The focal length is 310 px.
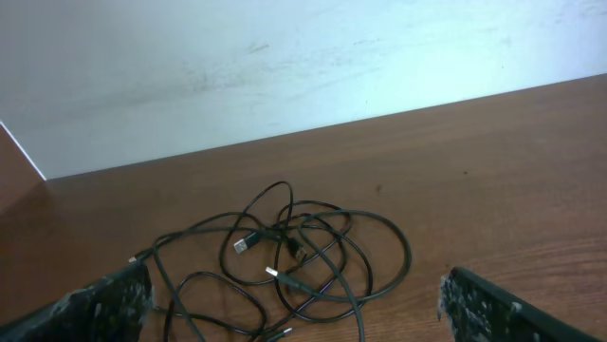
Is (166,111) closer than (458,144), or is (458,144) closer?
(458,144)

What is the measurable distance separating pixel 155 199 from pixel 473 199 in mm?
465

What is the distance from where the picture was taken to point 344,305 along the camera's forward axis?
0.27 metres

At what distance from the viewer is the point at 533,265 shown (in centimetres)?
27.1

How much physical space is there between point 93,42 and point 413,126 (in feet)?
1.92

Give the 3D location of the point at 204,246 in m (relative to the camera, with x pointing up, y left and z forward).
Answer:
(-0.091, 0.122, 0.375)

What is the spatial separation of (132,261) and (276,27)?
42.9cm

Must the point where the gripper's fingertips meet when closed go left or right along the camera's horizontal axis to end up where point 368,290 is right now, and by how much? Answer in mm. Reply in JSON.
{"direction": "right", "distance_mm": 60}

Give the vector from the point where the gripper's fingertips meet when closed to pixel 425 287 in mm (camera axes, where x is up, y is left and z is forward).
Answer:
(-69, -109, 178)

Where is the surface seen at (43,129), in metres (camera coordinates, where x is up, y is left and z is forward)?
(0.084, 0.523, 0.610)

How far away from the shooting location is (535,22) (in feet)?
1.80

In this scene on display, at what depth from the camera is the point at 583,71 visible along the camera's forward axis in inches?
23.51

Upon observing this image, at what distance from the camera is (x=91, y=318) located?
0.07 meters

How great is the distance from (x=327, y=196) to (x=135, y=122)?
0.43m

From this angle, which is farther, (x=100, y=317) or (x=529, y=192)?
(x=529, y=192)

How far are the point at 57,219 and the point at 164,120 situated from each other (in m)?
0.25

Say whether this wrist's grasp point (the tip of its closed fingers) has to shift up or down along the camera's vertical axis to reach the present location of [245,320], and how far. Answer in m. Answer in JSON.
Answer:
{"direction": "down", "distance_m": 0.101}

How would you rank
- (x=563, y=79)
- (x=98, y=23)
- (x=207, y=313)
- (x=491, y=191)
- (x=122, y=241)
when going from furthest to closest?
1. (x=563, y=79)
2. (x=98, y=23)
3. (x=122, y=241)
4. (x=491, y=191)
5. (x=207, y=313)

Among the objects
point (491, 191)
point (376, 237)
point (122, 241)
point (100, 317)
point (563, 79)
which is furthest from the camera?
point (563, 79)

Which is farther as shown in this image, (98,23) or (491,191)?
(98,23)

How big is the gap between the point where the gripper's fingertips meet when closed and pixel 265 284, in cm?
23.2

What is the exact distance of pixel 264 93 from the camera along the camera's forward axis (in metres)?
0.59

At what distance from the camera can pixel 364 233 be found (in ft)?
1.14

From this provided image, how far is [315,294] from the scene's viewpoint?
11.08 inches

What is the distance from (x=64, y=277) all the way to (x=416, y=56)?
2.099 feet

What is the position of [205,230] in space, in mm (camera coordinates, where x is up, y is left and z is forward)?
(-76, 128, 399)

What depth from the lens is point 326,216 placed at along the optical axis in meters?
0.38
